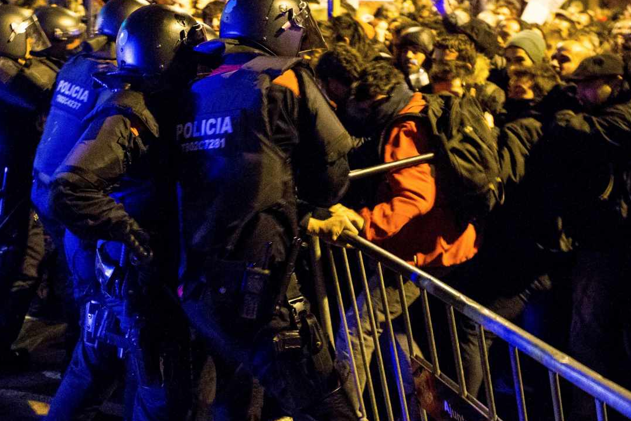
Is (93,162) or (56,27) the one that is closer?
(93,162)

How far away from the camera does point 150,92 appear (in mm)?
3100

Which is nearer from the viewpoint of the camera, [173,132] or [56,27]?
[173,132]

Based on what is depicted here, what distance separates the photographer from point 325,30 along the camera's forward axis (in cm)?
527

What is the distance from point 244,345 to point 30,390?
2.28 meters

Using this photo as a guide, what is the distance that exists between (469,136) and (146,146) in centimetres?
162

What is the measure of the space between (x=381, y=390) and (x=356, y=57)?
1.87 metres

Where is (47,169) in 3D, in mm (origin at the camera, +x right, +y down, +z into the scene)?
(-1105, -168, 3565)

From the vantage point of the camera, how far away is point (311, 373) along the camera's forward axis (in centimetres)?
298

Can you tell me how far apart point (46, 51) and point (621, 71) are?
290 cm

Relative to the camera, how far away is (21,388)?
4.79 metres

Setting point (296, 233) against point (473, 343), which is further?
point (473, 343)

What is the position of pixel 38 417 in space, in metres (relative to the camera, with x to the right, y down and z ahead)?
(-1.44, 1.07, 4.45)

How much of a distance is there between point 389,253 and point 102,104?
1.42 m

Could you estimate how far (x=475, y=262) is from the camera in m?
4.74

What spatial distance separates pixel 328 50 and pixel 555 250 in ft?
4.96

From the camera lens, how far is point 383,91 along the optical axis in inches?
156

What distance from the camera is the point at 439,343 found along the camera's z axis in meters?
5.01

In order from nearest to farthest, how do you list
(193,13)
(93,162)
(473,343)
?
(93,162) < (473,343) < (193,13)

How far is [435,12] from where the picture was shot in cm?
949

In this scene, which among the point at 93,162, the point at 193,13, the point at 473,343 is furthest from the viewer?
the point at 193,13

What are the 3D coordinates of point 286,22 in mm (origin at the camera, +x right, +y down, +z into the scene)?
(-107, -693, 3237)

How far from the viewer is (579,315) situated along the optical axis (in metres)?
4.38
